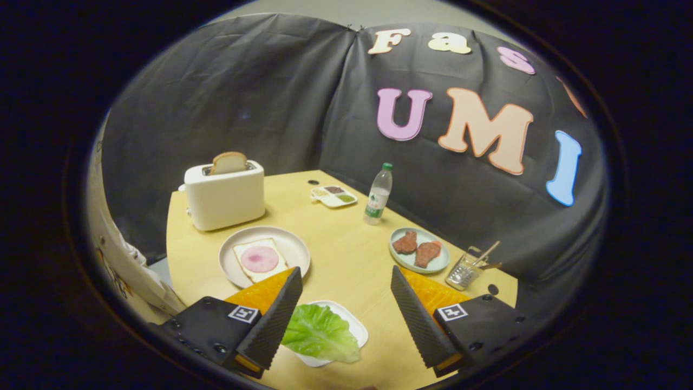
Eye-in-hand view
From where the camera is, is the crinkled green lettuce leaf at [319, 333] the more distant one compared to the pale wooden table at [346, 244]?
no

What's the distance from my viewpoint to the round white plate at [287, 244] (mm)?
410 millimeters

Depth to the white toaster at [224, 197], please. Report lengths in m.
0.36 meters

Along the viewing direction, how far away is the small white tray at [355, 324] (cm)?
25 centimeters

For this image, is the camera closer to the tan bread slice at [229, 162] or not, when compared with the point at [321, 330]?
no

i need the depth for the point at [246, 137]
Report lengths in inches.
31 inches

